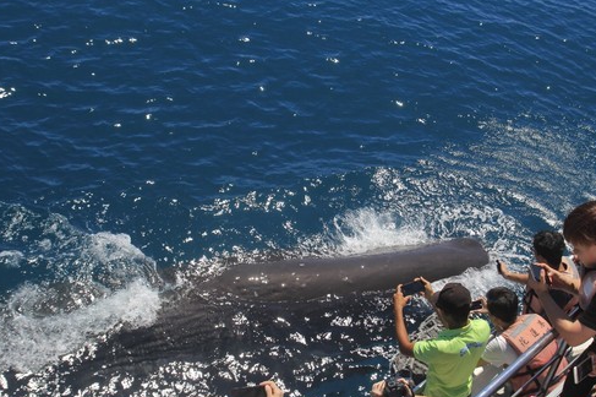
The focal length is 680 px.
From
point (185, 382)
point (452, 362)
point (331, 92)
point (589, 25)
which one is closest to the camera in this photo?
point (452, 362)

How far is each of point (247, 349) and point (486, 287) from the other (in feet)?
18.7

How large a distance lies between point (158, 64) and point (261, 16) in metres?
4.50

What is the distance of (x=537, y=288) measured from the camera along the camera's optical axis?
6.99 m

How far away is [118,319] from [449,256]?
24.2ft

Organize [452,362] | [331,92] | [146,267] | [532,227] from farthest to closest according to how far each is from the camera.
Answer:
[331,92] → [532,227] → [146,267] → [452,362]

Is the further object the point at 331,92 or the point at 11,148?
the point at 331,92

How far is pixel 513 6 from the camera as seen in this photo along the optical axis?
27.2 m

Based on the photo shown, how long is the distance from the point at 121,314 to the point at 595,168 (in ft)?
46.2

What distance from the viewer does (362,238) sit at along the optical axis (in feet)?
53.7

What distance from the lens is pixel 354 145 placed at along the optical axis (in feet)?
62.0

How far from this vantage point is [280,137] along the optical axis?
18.8m

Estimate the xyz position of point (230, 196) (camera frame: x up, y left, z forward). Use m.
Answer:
(0.04, 1.67, 16.73)

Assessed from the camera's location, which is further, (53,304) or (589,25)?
(589,25)

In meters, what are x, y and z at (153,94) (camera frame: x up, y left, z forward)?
(2.92, 4.08, 19.10)

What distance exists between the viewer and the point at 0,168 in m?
16.3

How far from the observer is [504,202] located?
1797 cm

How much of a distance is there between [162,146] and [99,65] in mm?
3860

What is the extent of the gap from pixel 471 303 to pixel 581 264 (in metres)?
2.54

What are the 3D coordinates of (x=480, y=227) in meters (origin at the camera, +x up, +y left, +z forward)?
(-0.73, -4.62, 17.15)

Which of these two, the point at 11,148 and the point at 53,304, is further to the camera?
the point at 11,148

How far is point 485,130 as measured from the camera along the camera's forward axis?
2036cm

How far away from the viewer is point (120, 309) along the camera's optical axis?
44.5ft
